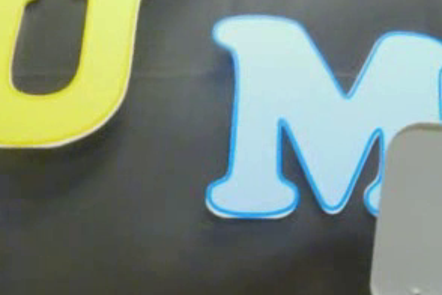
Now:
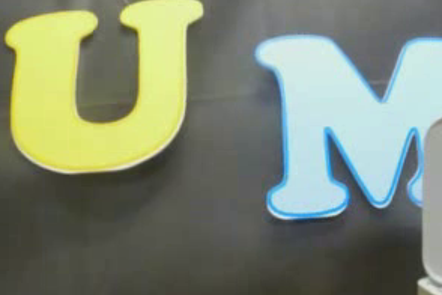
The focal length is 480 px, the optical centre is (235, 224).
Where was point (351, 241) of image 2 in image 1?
[295, 247]
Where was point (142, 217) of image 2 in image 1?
[71, 201]
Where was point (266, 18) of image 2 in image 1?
out of view
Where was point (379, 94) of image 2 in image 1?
[345, 87]
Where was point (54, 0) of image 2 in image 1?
out of view
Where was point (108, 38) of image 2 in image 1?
[56, 3]
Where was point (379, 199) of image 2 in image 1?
[331, 204]
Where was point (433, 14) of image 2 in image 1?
[416, 8]
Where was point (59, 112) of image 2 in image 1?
out of view
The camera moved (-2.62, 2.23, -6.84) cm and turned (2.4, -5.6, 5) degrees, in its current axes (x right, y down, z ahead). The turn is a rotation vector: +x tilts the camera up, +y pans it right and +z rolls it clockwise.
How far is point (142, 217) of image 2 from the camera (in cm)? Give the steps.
In image 1: (71, 201)
Lens distortion: too large to triangulate
Estimated depth ≈ 77.0 cm
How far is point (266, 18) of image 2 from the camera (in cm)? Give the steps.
In image 1: out of view, so can't triangulate
Estimated depth ≈ 80.6 cm
